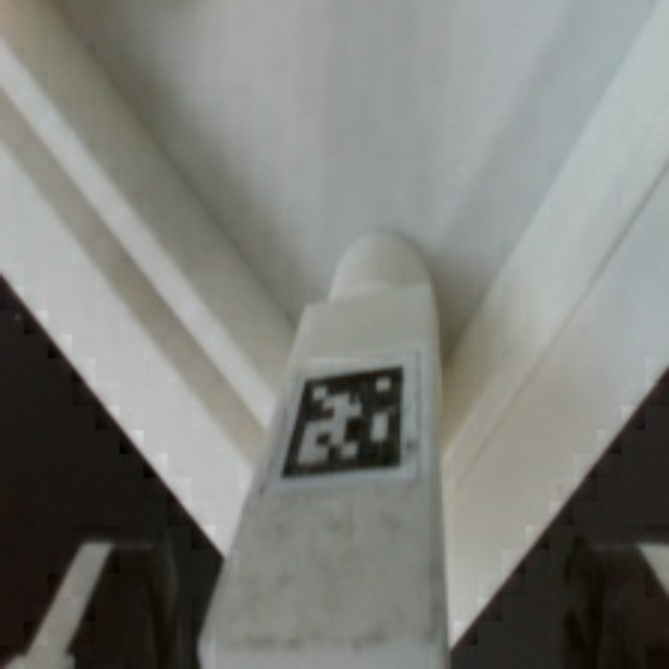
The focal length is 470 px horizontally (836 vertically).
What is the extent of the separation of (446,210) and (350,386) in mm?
52

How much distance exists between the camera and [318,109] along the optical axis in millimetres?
125

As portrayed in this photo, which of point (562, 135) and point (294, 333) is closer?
point (562, 135)

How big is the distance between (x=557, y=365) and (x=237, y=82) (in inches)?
3.51

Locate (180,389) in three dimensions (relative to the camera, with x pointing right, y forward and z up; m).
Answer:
(-0.042, 0.124, -0.009)

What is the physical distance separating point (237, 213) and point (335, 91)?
1.36 inches

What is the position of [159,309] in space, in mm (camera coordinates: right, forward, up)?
(-45, 119, 3)

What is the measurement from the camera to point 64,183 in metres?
0.12

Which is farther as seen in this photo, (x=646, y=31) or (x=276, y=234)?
(x=276, y=234)

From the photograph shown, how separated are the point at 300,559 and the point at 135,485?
120 millimetres

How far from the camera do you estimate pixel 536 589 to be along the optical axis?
0.15m

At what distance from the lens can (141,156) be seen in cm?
12.7

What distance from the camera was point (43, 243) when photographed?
120 mm

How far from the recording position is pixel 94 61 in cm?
13.1

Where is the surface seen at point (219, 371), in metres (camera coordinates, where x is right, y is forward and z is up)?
(-0.031, 0.121, -0.006)

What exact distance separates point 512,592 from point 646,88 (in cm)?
9.4

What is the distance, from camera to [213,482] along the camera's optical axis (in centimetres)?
12.9

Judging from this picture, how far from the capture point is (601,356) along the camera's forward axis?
105mm

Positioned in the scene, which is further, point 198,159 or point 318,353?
point 198,159

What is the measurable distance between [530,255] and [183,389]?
90 millimetres

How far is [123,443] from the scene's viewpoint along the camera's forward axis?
161 mm
